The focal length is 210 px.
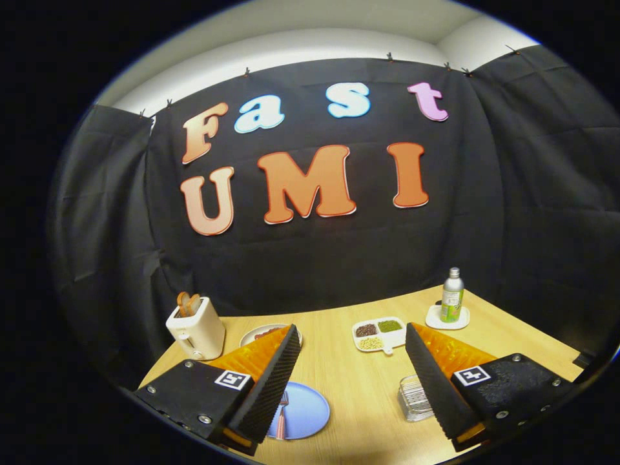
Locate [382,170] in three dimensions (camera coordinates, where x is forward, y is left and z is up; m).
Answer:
(0.779, -0.278, 0.288)

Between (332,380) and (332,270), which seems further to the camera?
(332,270)

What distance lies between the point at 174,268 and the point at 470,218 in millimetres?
1497

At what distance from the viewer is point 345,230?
0.822 metres

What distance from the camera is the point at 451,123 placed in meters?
0.715

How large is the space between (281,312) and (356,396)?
63.5 cm

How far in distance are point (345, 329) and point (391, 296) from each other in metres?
0.337

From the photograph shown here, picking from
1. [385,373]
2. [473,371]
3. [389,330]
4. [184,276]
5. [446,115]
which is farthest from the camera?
[184,276]

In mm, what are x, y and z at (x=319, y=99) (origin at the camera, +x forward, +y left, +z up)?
(759, -5, 674)

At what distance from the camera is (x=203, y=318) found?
0.528 meters

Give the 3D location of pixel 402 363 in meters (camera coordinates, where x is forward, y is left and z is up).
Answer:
(0.379, -0.203, -0.363)

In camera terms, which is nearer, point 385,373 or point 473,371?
point 473,371

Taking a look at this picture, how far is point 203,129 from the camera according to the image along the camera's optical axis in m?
0.835

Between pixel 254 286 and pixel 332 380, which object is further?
pixel 254 286

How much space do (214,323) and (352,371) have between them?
0.476m

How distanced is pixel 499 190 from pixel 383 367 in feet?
3.381

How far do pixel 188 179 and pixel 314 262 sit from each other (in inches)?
29.71

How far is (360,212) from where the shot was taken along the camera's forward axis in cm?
80.9

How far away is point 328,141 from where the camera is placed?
78.2cm

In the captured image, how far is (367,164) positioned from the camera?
78.1 cm

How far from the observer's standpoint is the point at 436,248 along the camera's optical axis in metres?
0.791

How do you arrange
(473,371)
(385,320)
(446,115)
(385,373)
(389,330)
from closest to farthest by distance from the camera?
(473,371)
(385,373)
(389,330)
(385,320)
(446,115)

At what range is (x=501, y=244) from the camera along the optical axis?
2.402 ft
